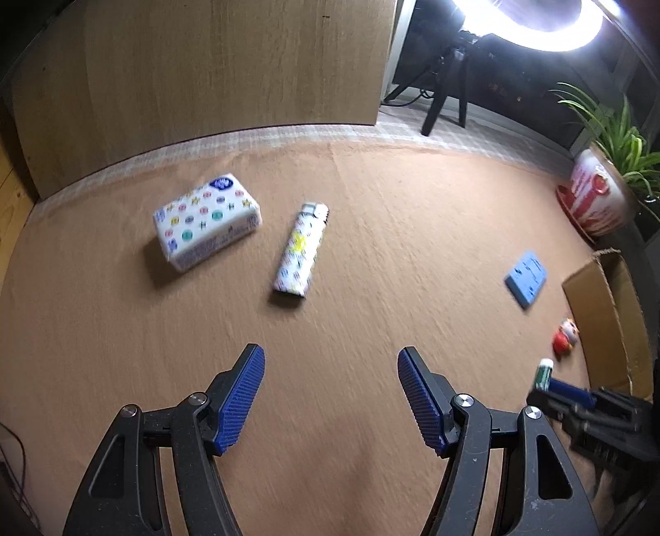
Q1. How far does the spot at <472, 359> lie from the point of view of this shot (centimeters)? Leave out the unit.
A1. 16.7

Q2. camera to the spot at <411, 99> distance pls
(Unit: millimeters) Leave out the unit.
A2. 381

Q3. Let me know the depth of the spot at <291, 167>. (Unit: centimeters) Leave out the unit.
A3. 23.4

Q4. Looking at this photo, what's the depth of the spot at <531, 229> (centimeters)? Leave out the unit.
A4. 25.7

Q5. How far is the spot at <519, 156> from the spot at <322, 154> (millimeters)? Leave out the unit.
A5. 442

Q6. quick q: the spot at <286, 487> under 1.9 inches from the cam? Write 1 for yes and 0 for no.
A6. 0

